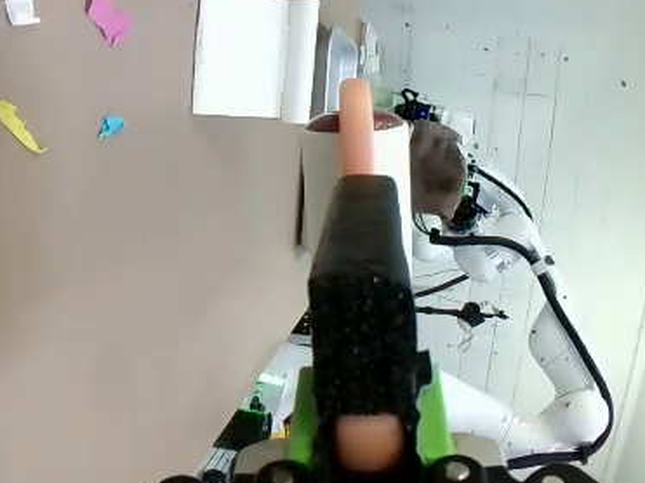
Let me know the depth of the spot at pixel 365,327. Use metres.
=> 0.108 metres
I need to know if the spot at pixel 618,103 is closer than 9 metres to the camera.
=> Yep
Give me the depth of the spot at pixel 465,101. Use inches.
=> 151.3 inches
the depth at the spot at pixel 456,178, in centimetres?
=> 107.0 centimetres
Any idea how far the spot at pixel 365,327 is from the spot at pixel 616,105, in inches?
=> 161.4 inches
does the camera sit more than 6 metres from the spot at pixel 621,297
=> Nope
